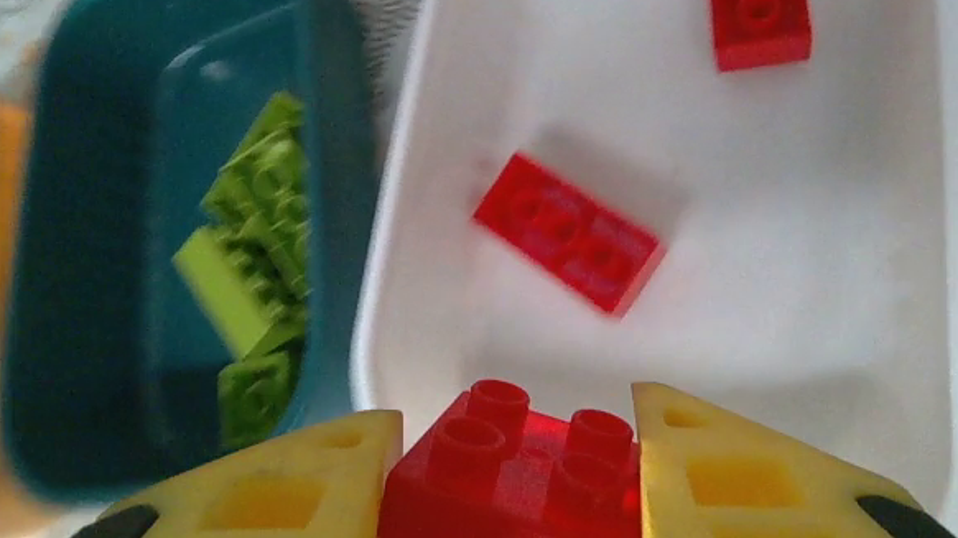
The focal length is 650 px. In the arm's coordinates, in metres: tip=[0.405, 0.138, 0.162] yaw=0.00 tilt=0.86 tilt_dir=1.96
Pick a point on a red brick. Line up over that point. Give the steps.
Red brick: at (522, 448)
Where the gripper would land: (501, 430)
Offset right in the image ~ 0.008 m
Offset up in the image ~ -0.001 m
Image right, in the arm's axes = (cos(yaw), sin(yaw)) = (cos(0.00), sin(0.00)) = (1.000, 0.000)
Image up, in the arm's axes = (-sin(yaw), cos(yaw)) = (0.000, 1.000)
Move = offset right * image right + offset up * image up = 0.008 * (1.000, 0.000) + (-0.001) * (0.000, 1.000) = (0.008, -0.001) m
Goal = tip + move = (0.405, 0.138) + (0.008, -0.001) = (0.413, 0.137) m
Length of the move = sqrt(0.008**2 + (-0.001)**2) = 0.008 m
Lined up before the move (within 0.02 m)? 0.008 < 0.02, so yes
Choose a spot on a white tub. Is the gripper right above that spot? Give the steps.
White tub: at (837, 219)
Where the gripper would land: (501, 430)
Offset right in the image ~ 0.062 m
Offset up in the image ~ 0.062 m
Image right, in the arm's axes = (cos(yaw), sin(yaw)) = (cos(0.00), sin(0.00)) = (1.000, 0.000)
Image up, in the arm's axes = (-sin(yaw), cos(yaw)) = (0.000, 1.000)
Move = offset right * image right + offset up * image up = 0.062 * (1.000, 0.000) + 0.062 * (0.000, 1.000) = (0.062, 0.062) m
Goal = tip + move = (0.405, 0.138) + (0.062, 0.062) = (0.467, 0.200) m
Length of the move = sqrt(0.062**2 + 0.062**2) = 0.088 m
Lined up (within 0.02 m)? 0.088 >= 0.02, so no
